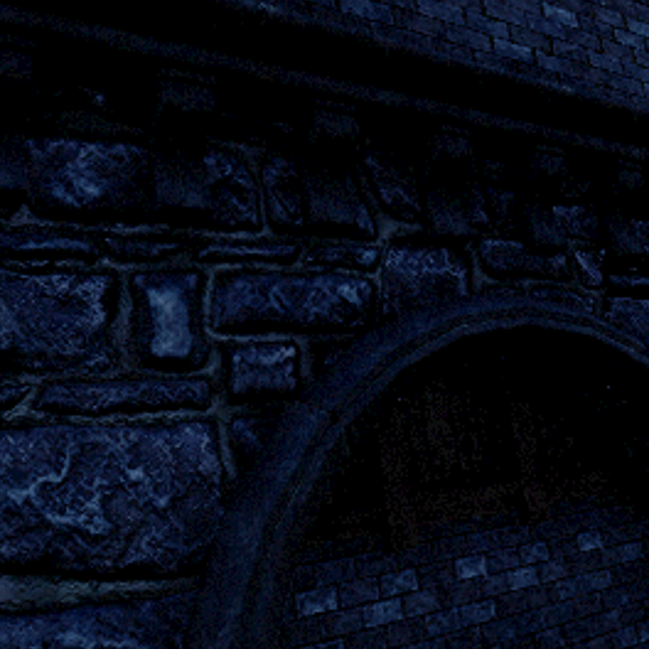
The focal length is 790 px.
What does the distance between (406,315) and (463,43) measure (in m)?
2.26

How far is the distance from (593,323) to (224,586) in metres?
3.45

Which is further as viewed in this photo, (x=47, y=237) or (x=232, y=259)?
(x=232, y=259)

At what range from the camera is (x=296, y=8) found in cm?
524

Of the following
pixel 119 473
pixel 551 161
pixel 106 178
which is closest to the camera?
pixel 119 473

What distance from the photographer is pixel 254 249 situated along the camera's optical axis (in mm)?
5150

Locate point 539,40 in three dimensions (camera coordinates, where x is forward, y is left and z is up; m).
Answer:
(6.41, -1.86, 2.45)

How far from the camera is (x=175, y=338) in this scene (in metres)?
4.75

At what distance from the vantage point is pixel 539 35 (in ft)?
21.1

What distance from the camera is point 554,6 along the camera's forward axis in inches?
262

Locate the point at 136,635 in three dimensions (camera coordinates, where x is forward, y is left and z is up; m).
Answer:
(4.23, 0.88, -1.52)

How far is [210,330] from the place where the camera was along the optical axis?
15.9 feet

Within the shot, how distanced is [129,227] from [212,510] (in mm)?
1691

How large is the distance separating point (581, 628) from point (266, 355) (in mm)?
3881

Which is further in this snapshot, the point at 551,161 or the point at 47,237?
the point at 551,161

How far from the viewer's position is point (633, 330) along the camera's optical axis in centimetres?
662

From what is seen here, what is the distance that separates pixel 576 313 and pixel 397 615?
2.65m

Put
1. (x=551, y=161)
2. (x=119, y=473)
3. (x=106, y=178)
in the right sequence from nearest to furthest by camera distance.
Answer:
(x=119, y=473) → (x=106, y=178) → (x=551, y=161)

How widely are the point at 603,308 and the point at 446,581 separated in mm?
2591

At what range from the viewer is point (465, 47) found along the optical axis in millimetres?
5937

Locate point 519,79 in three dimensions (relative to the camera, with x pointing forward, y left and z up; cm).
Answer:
(602, -158, 197)

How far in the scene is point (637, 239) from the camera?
6.75m
